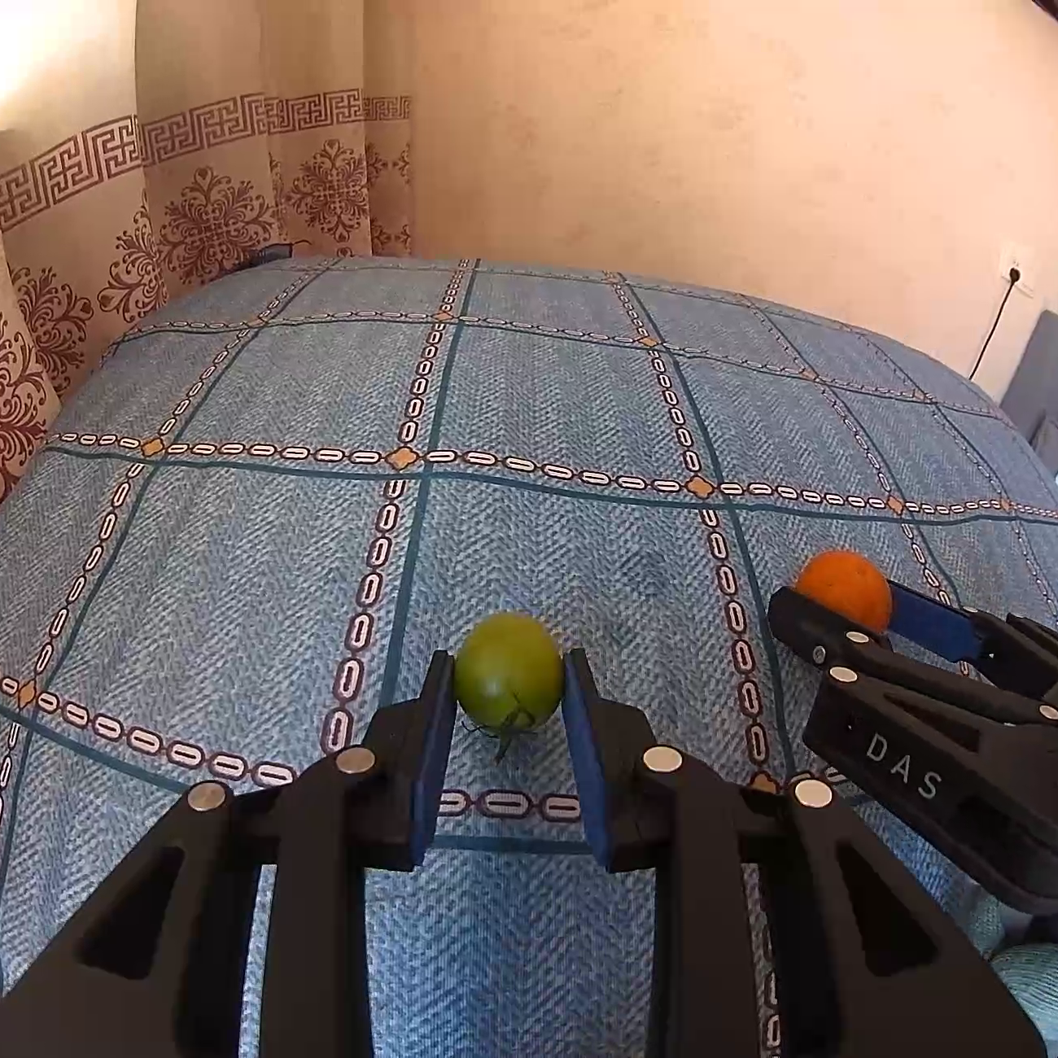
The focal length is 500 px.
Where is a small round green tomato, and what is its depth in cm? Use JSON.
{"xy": [506, 662], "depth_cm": 11.0}
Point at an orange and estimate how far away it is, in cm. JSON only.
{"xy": [845, 582], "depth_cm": 14.4}
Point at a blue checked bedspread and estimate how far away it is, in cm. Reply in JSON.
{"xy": [321, 465], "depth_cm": 19.5}
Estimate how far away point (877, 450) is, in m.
0.240
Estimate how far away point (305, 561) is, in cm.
16.4
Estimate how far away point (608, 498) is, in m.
0.198
